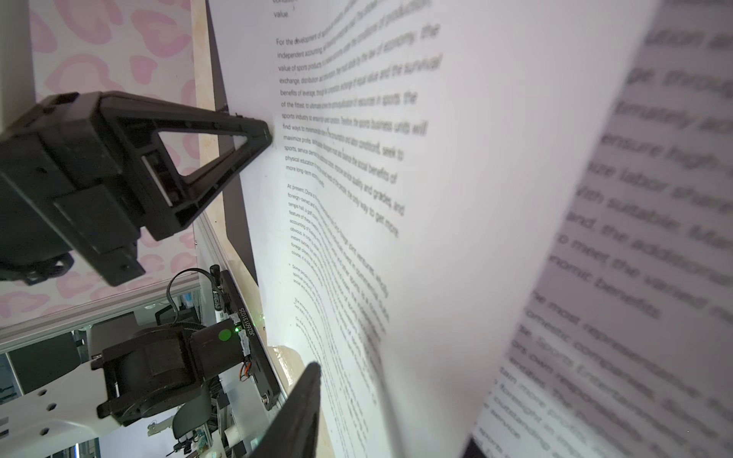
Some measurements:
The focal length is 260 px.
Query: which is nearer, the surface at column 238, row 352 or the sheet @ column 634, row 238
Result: The sheet @ column 634, row 238.
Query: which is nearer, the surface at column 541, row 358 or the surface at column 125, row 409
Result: The surface at column 541, row 358.
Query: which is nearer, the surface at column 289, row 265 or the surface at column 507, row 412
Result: The surface at column 507, row 412.
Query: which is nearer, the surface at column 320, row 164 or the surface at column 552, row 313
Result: The surface at column 552, row 313.
